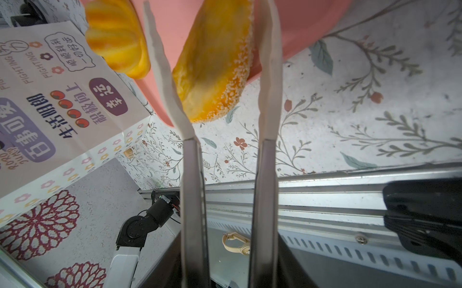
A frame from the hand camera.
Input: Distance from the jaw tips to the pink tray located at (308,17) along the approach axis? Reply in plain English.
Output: Looks like 6.9cm.
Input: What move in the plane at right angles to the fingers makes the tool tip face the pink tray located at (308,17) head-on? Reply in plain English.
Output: 5.5cm to the right and 10.8cm up should do it.
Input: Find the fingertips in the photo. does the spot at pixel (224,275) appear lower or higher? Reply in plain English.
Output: In the photo, the spot at pixel (224,275) appears lower than the fingertips.
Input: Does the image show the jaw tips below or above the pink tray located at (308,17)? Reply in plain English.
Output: The jaw tips appear below the pink tray located at (308,17) in the image.
